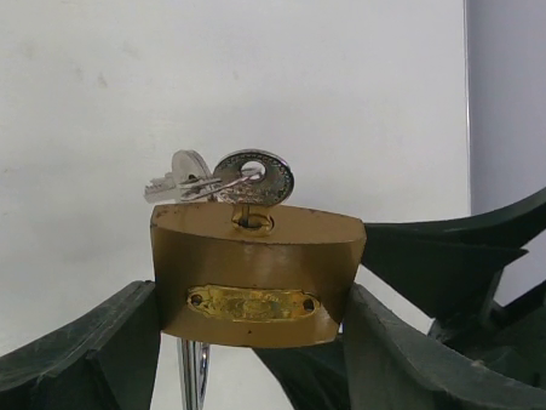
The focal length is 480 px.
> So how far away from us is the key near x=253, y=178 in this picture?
13.2 cm
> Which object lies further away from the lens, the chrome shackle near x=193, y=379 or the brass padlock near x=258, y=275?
the chrome shackle
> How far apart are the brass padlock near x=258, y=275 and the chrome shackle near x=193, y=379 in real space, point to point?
5.9 cm
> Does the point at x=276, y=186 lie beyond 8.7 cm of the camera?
yep
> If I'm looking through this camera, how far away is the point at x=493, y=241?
23.5 cm
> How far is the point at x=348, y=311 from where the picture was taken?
12.9 cm
